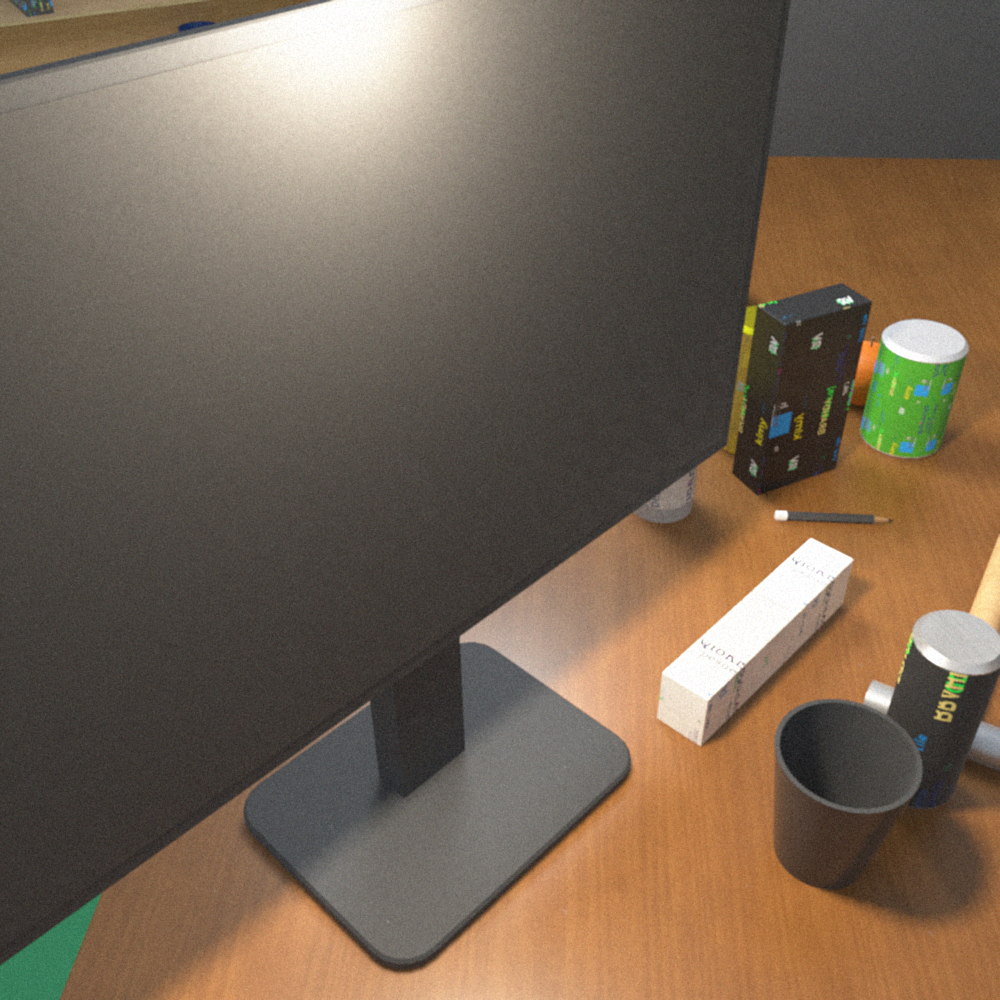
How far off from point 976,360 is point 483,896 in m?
0.81

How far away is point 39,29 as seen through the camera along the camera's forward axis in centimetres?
233.9

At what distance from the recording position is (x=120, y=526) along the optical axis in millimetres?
432

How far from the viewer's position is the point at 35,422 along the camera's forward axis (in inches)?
15.17

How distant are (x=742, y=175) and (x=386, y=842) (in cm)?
46.5

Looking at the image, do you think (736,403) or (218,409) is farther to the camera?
(736,403)

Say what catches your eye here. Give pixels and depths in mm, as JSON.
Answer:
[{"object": "pencil", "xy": [829, 517], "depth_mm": 933}]

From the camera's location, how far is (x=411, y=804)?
0.70 metres

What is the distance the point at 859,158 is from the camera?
5.281ft

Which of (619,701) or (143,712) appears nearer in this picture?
(143,712)

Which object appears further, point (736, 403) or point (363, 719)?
point (736, 403)

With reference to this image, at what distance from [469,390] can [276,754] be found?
216mm

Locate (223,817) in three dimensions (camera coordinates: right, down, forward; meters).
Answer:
(-0.180, 0.206, 0.706)

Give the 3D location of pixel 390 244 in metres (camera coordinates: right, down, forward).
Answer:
(-0.048, -0.111, 0.472)

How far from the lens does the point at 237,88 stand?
387mm

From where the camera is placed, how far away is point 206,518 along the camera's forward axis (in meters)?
0.46

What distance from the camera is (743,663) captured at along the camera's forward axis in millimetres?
743

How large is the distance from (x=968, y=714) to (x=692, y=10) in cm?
42.8
